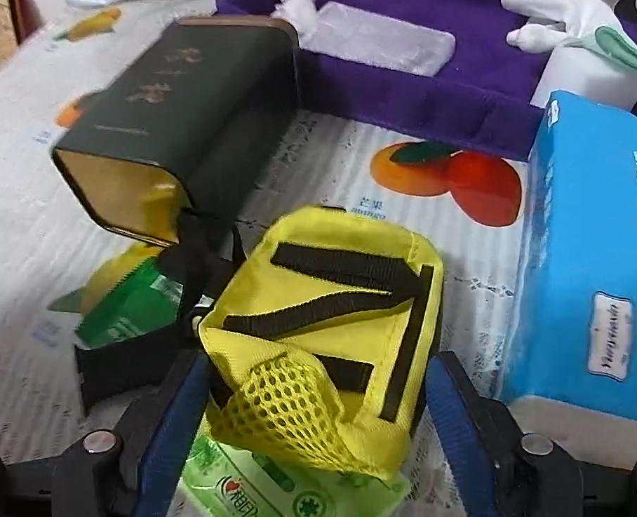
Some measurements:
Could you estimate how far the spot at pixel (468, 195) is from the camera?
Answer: The distance from the camera to the spot at pixel (468, 195) is 21.4 centimetres.
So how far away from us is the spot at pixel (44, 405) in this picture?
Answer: The estimated depth of the spot at pixel (44, 405) from the camera is 15.8 centimetres.
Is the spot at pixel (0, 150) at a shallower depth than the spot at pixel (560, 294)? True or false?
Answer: False.
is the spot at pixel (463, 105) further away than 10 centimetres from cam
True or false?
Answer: True.
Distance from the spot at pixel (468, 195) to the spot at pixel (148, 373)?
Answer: A straight line from the spot at pixel (148, 373) to the spot at pixel (468, 195) would be 17.4 centimetres long.
